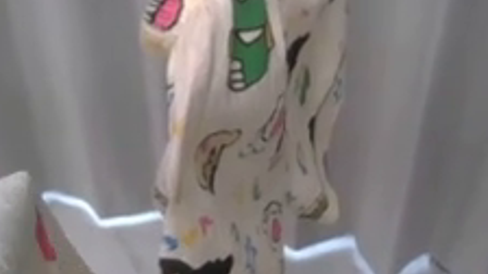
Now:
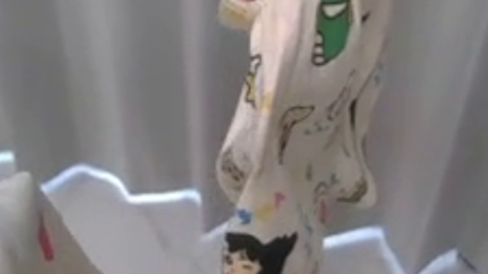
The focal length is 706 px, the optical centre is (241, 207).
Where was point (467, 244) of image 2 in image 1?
[438, 248]
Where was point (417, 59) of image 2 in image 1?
[374, 69]
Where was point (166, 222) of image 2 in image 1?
[138, 244]
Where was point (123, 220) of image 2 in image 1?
[95, 244]
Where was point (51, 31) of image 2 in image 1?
[10, 61]
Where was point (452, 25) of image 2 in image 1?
[405, 33]
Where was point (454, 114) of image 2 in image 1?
[414, 120]
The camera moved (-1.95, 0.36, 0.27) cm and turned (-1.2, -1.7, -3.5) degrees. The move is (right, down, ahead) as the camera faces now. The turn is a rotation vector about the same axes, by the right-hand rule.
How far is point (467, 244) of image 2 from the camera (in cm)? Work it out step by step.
In image 1: (438, 248)
Lens distortion: small
With the camera's turn undone = (438, 248) rotated by (1.2, 1.7, 3.5) degrees = (458, 246)
Shift in x = 458 − 467 = -9 px, too small to triangulate
Depth by eye ≈ 138.7 cm
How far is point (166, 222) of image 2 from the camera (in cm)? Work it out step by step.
In image 1: (138, 244)
Lens distortion: small
With the camera's turn undone = (138, 244) rotated by (1.2, 1.7, 3.5) degrees = (158, 223)
Shift in x = 158 − 166 = -8 px, too small to triangulate
Depth by eye ≈ 150.7 cm
